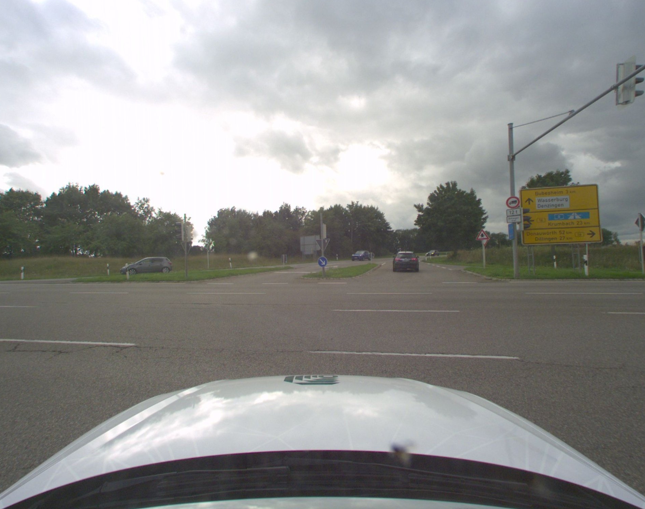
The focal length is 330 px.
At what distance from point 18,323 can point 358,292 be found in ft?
31.8

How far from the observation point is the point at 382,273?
22124 millimetres

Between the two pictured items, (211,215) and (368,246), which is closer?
(211,215)

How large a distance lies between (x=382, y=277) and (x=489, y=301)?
30.5 ft

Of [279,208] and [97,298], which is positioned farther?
[279,208]

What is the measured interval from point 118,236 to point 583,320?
160 feet

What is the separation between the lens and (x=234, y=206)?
209 feet

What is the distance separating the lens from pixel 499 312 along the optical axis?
7.83 m

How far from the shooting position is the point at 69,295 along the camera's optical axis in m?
13.0

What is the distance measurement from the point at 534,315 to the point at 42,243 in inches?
2418

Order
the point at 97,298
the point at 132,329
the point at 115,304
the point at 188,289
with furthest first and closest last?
the point at 188,289, the point at 97,298, the point at 115,304, the point at 132,329

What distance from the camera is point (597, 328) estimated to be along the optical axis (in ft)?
20.4

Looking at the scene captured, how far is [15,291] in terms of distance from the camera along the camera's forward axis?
15336mm

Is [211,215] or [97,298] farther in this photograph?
[211,215]

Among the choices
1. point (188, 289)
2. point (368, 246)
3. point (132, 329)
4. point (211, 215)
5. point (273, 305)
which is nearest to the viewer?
point (132, 329)

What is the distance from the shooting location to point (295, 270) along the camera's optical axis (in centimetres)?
2774

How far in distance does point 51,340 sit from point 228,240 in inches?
1957

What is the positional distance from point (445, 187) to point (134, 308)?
46.1 m

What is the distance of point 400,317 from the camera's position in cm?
743

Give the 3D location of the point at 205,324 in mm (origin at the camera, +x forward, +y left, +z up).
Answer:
(7056, 2567, -1496)

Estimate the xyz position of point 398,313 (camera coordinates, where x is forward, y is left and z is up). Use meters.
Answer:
(7.85, -1.76, -1.38)

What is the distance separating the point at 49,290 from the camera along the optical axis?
15.3 meters

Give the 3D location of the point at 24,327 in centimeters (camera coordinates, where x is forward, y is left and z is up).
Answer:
(697, 657, -160)
